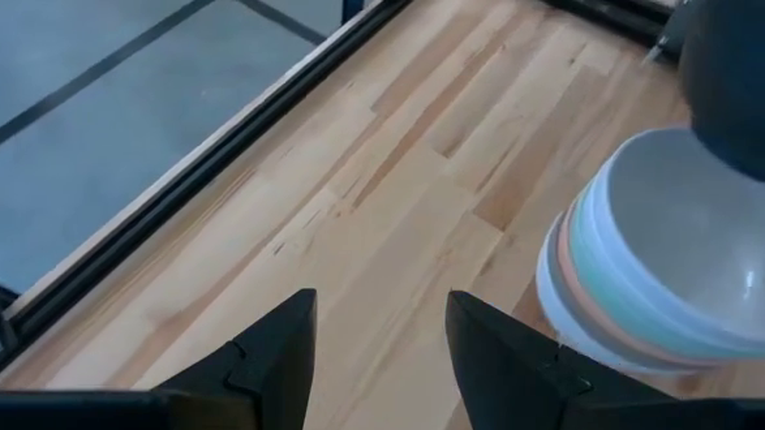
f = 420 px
**how far away is the white top bowl @ [684, 203] from the camera in this shot**
That's 27.9 cm.

**Left or right of the gripper: the white top bowl @ [684, 203]?**
Right for the white top bowl @ [684, 203].

